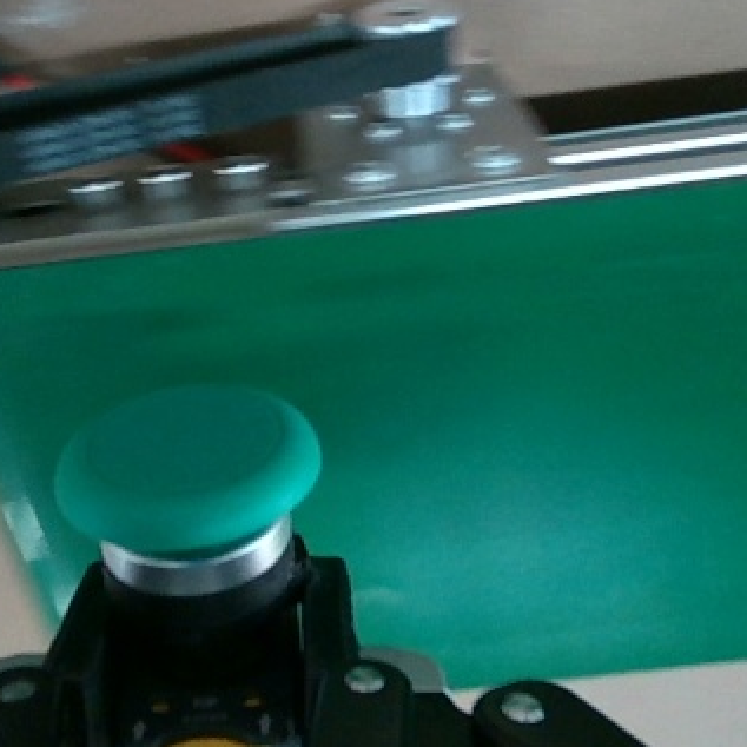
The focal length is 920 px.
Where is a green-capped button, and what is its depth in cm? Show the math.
Position in the image: (184, 470)
Opposite edges: (55, 492), (318, 448)
Size in pixels = sqrt((318 - 55)^2 + (492 - 448)^2) = 267 px
True size ≈ 4.0 cm
Distance from the camera = focal length * true size / size in pixels = 920 * 4.0 / 267 = 13.8 cm
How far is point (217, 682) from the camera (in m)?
0.135
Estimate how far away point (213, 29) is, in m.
0.224
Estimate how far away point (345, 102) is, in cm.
18.9
